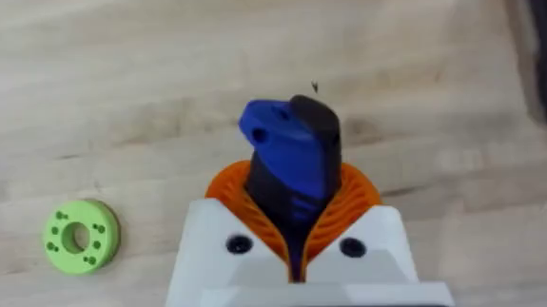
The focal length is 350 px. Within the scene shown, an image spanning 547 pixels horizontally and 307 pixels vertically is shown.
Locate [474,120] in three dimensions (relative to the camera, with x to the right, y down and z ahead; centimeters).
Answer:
(23.5, -3.9, 39.9)

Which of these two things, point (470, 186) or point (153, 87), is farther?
point (153, 87)

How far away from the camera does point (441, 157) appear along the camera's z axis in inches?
15.80

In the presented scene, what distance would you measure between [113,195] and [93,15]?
24.5 centimetres

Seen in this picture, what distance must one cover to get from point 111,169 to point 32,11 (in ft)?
0.827

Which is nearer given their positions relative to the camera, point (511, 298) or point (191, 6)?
point (511, 298)

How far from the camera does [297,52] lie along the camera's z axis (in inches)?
17.12

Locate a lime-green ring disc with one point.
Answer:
[81, 237]

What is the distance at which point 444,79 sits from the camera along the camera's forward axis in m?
0.407

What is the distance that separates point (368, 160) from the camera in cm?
41.3

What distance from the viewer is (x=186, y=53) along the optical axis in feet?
1.495

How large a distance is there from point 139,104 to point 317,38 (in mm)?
244

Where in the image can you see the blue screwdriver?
(290, 150)

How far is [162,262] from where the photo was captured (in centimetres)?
43.7

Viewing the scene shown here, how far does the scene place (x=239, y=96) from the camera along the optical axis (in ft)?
1.450

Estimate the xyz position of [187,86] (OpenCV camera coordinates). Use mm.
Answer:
(-110, -86, 452)

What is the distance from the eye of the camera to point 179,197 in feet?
1.450

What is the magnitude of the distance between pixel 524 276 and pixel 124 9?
0.589 m
